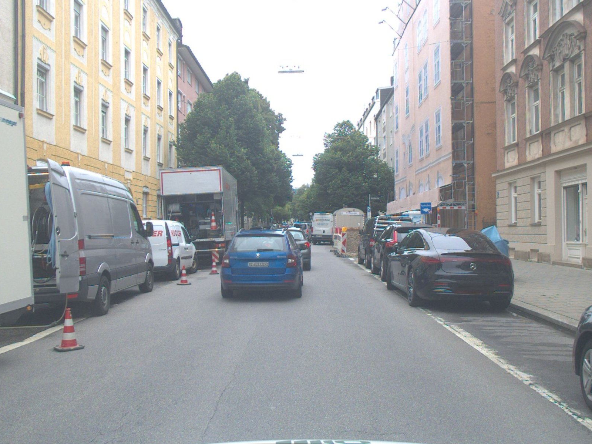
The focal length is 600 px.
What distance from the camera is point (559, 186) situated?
21651 mm

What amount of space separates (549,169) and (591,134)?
3375 mm

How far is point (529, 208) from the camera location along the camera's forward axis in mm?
24433

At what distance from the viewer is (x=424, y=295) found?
1143 centimetres

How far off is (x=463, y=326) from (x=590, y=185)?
39.3 feet

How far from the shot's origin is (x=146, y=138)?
129 feet

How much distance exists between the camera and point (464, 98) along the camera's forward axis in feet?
111

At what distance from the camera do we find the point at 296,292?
12.7m

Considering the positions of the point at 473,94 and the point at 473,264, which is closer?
the point at 473,264

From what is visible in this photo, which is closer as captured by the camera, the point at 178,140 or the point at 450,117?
the point at 450,117

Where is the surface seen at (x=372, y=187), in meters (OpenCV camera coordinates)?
(7.44, -3.18, 58.52)

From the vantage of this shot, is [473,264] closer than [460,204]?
Yes

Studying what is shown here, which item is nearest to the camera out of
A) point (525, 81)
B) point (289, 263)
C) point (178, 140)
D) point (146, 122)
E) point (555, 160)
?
point (289, 263)

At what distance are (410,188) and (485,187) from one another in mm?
8350

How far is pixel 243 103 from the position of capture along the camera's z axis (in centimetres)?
4295

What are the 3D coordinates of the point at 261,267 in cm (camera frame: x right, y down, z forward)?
(-69, 87, 1203)

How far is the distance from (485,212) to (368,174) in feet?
89.9

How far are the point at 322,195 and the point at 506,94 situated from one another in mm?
32339

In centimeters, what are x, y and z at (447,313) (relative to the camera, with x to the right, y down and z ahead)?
(277, 159, 1095)

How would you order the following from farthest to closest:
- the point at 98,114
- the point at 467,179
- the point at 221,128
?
the point at 221,128 → the point at 467,179 → the point at 98,114

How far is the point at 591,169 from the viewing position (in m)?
19.0

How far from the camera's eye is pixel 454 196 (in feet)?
120

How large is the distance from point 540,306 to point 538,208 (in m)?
13.6
